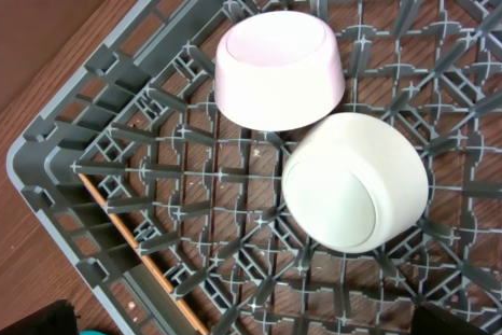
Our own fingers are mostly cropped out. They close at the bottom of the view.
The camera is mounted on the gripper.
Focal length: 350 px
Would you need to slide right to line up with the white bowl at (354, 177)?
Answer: Yes
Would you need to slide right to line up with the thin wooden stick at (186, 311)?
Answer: No
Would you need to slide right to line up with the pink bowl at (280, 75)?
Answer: Yes
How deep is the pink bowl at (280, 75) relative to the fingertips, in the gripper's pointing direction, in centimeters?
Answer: Approximately 20.5 centimeters.
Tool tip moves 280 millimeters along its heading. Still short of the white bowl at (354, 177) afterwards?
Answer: No
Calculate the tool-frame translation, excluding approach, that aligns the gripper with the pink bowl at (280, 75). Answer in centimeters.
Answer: In the tool frame, pointing the fingers straight at the pink bowl at (280, 75) calls for a shift of 2.7 centimeters right and 4.2 centimeters up.
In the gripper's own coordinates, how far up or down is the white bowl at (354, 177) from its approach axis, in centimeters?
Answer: The up/down offset of the white bowl at (354, 177) from the tool axis, in the gripper's frame, is 2.2 centimeters down.
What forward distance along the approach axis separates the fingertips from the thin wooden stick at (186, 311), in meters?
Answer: Around 0.224 meters forward.
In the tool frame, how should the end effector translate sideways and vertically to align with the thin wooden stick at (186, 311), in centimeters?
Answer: Move the gripper 6.3 centimeters left and 20.9 centimeters down.
